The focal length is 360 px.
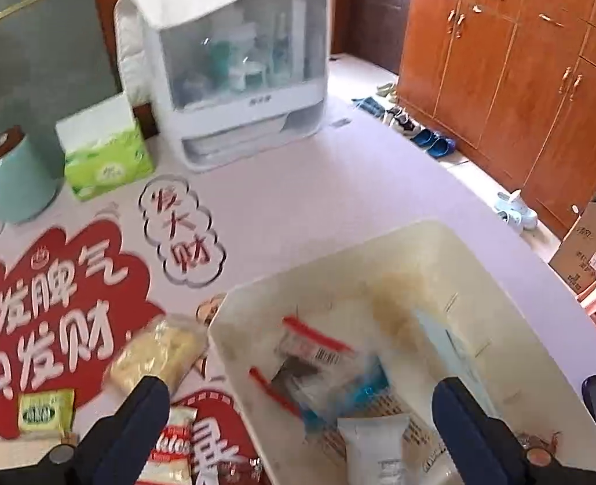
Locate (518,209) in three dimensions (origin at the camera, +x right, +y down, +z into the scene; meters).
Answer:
(1.056, -0.189, 1.476)

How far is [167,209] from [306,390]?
30.8 centimetres

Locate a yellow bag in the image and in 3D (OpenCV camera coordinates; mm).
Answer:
(157, 353), at (-126, 97, 290)

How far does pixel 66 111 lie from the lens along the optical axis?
49.9 cm

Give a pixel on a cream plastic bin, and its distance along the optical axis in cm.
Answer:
(478,301), 30.6 cm

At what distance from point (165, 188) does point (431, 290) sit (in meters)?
0.384

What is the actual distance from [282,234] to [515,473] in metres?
0.386

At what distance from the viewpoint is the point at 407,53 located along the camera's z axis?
1877 mm

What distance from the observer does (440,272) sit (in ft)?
1.154

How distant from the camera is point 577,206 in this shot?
1302 millimetres

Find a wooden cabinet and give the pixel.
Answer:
[548,49]

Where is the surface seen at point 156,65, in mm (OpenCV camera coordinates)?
(-171, -223, 378)

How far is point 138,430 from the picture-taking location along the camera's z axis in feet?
0.268

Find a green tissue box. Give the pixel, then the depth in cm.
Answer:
(105, 153), 46.0 cm

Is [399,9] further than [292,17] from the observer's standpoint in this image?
Yes

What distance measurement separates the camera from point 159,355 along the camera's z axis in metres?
0.289

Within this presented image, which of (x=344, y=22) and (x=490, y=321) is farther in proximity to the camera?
(x=344, y=22)

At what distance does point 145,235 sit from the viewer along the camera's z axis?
0.430 m

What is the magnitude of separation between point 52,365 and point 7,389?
7.5cm

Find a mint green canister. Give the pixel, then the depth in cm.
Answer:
(13, 176), 39.9 cm

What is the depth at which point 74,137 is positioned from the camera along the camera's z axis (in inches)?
17.91

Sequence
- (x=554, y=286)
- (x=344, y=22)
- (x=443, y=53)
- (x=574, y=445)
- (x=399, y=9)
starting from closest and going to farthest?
1. (x=574, y=445)
2. (x=554, y=286)
3. (x=443, y=53)
4. (x=399, y=9)
5. (x=344, y=22)

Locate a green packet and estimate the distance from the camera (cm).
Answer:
(44, 412), 25.2 cm
